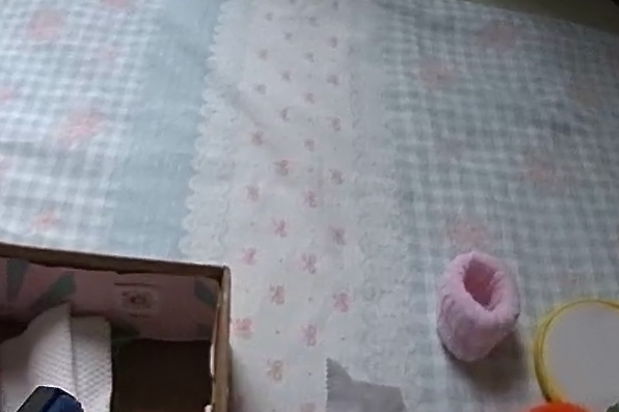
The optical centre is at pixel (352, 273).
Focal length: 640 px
Estimate the camera-relative 3D coordinates of the pink fuzzy cuff. Units: cm. Axes: x right, y down, z forward.
Answer: (8.1, 6.8, 43.2)
